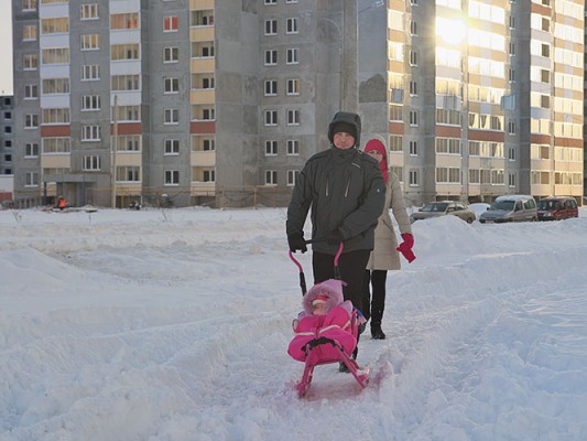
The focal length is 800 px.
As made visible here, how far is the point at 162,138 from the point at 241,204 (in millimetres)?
8959

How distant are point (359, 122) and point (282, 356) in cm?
227

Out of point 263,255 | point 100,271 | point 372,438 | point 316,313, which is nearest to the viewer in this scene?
point 372,438

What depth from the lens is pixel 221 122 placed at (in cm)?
6715

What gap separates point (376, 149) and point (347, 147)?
1486 millimetres

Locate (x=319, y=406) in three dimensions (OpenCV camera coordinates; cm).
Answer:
(18, 126, 547)

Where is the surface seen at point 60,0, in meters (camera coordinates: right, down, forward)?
(-20.48, -19.27, 70.84)

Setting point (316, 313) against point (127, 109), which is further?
point (127, 109)

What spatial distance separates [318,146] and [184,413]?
6413cm

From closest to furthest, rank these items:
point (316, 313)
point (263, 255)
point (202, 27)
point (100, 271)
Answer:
point (316, 313)
point (100, 271)
point (263, 255)
point (202, 27)

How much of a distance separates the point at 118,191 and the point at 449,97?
100 feet

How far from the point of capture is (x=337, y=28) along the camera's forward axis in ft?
218

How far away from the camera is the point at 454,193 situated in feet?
238

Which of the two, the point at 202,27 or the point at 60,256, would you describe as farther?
the point at 202,27

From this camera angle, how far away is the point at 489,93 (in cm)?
7801

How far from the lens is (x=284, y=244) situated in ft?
68.3

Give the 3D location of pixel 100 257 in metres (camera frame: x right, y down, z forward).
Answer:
(-3.87, 0.74, 16.19)

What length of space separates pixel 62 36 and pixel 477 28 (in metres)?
38.3

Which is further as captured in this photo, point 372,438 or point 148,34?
point 148,34

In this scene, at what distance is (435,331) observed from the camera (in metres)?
8.01

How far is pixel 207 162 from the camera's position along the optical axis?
6704 centimetres

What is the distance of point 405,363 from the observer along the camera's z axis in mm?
6403

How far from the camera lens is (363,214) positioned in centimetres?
632
